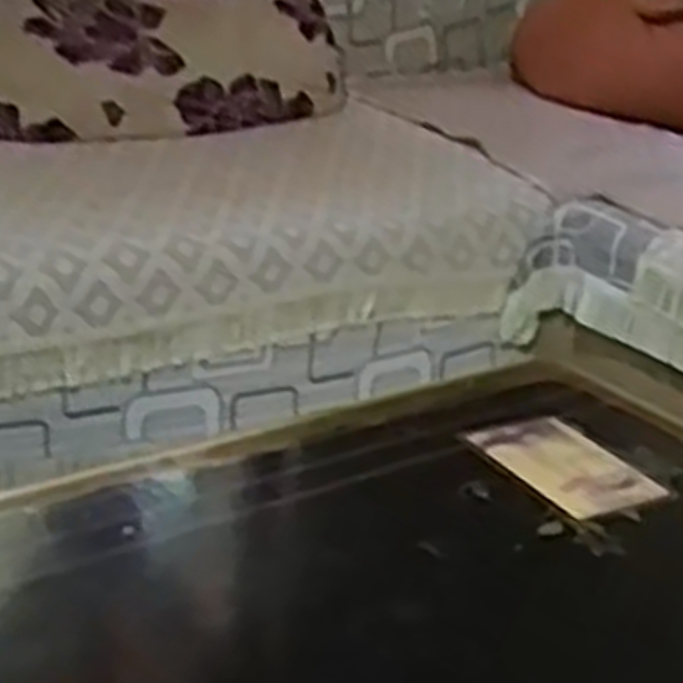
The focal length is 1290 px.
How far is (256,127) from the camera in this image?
1.67m

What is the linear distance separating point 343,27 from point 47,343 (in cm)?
91.6

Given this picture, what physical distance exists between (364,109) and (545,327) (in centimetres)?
41.6

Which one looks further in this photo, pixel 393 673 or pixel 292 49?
pixel 292 49

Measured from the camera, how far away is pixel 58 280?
1.20 meters

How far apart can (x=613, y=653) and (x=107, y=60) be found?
1.01 metres

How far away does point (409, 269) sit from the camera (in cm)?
153.3

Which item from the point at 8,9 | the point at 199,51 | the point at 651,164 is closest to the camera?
the point at 8,9

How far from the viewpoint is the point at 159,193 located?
4.560 feet

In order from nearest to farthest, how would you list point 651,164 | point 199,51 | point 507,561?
point 507,561 < point 199,51 < point 651,164

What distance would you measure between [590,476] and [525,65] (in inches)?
53.37

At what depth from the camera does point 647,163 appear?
1822 mm

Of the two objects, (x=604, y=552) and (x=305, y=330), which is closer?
(x=604, y=552)

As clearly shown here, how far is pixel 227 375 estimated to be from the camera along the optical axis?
1395 mm

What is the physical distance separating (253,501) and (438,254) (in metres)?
0.81

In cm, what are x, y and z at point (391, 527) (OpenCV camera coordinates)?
(3.0, 11.1, 77.5)

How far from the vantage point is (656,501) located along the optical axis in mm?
838

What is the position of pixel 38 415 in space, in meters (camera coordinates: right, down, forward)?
(-0.289, 0.071, 1.246)

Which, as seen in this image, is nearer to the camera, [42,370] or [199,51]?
[42,370]

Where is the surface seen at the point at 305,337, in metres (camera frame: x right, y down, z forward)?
(-0.040, -0.004, 1.453)

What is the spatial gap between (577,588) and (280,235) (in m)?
0.74

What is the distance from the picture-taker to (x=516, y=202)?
1.65 metres

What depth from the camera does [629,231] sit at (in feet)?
5.08
